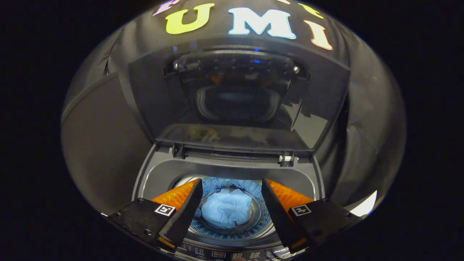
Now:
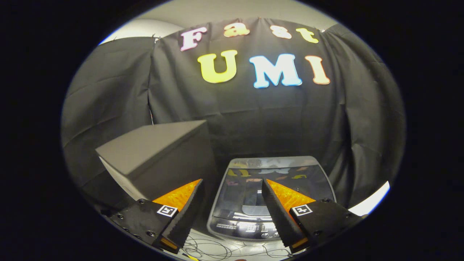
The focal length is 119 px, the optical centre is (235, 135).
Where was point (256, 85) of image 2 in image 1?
[231, 32]
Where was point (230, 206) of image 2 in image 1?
hidden
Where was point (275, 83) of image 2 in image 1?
[258, 32]
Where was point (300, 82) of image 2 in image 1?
[293, 37]
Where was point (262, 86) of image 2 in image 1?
[240, 33]
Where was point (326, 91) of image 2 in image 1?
[327, 55]
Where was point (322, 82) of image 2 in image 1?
[323, 46]
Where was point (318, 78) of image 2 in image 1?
[318, 40]
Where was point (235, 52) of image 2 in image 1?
[211, 4]
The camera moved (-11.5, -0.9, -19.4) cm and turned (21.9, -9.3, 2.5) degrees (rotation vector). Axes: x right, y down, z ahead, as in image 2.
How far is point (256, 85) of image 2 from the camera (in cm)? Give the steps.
In image 1: (231, 32)
Lens distortion: too large to triangulate
Estimated depth ≈ 76.2 cm
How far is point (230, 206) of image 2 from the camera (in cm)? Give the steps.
In image 1: hidden, so can't triangulate
Estimated depth ≈ 29.2 cm
